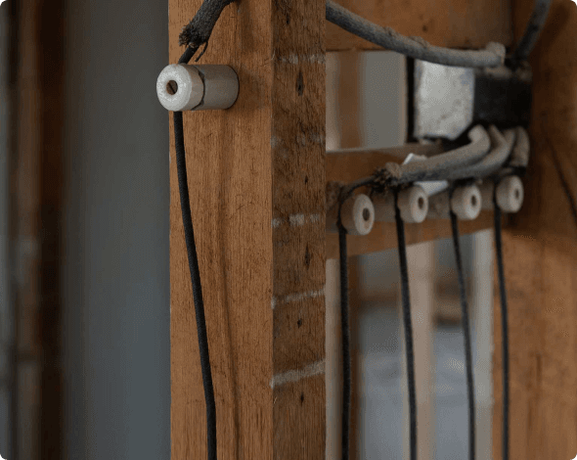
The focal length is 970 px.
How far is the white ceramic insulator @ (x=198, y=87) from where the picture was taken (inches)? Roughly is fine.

about 23 in

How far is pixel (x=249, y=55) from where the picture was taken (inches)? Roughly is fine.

about 24 in

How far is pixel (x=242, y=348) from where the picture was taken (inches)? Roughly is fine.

about 25 in

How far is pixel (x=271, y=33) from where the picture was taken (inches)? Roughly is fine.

about 24 in

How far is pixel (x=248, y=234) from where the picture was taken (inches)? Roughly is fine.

about 24 in

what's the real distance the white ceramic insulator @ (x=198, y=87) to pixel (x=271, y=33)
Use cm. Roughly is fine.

about 6 cm

